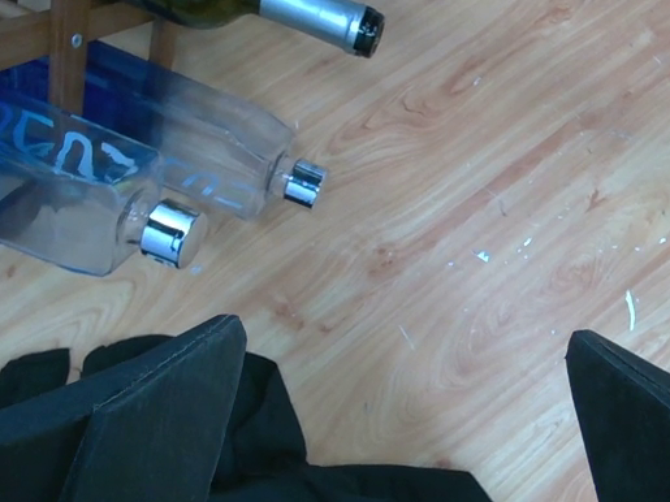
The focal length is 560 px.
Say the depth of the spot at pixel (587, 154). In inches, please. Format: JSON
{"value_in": 19.0}

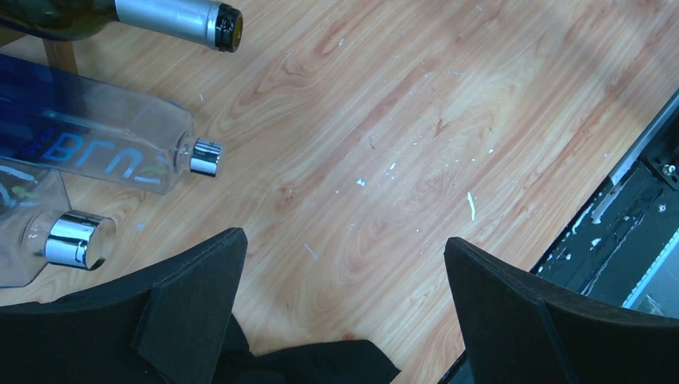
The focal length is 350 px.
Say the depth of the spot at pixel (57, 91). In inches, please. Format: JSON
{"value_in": 10.3}

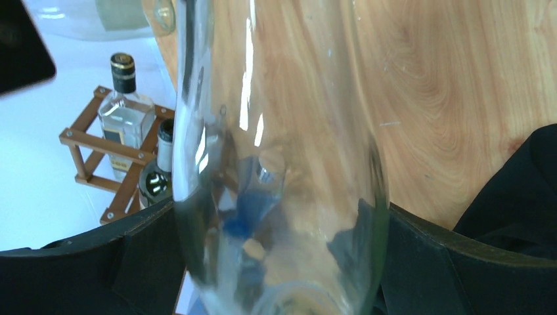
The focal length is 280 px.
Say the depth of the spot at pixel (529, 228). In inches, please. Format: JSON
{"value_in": 7.5}

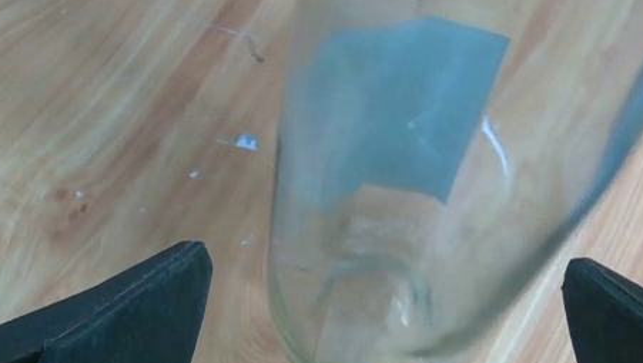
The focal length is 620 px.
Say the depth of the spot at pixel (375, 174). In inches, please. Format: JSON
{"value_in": 11.8}

